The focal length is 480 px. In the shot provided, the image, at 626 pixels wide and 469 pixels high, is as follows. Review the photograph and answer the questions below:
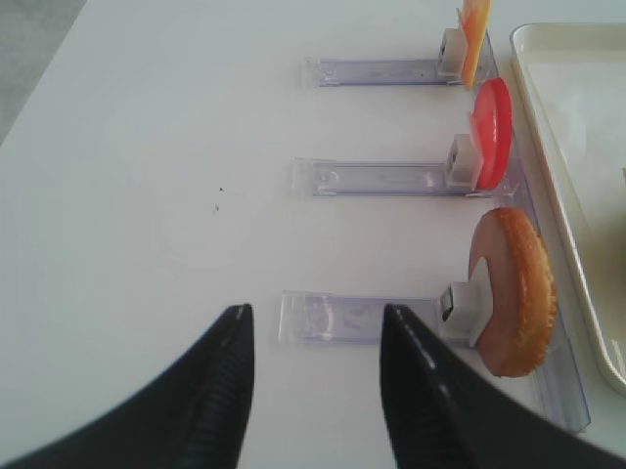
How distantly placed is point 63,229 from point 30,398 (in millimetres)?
117

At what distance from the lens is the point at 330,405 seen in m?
0.271

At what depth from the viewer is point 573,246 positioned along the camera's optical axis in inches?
11.61

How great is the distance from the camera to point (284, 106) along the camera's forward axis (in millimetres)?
400

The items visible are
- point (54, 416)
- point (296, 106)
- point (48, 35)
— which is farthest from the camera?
point (48, 35)

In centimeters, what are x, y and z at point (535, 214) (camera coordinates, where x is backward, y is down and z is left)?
(-31.6, 0.1, -14.5)

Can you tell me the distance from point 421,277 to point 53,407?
0.776ft

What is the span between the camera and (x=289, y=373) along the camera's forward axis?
283 millimetres

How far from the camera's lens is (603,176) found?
32.8cm

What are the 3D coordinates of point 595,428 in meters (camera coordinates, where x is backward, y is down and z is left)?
(-0.252, 0.113, -0.147)

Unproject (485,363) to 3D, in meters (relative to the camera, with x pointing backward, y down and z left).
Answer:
(-0.247, 0.078, -0.088)

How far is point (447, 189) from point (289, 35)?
8.78 inches

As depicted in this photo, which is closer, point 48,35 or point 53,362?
point 53,362

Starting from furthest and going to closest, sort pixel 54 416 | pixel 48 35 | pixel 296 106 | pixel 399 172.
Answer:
pixel 48 35 → pixel 296 106 → pixel 399 172 → pixel 54 416

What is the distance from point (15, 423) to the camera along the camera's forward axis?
0.288 meters

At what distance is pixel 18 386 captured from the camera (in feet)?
0.980

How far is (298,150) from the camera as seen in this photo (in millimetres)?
372

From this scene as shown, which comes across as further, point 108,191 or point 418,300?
point 108,191

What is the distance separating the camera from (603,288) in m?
0.287

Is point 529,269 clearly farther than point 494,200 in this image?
No

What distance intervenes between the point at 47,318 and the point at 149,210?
0.315 ft

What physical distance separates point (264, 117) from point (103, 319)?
0.194 meters

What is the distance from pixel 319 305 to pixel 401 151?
0.136 m
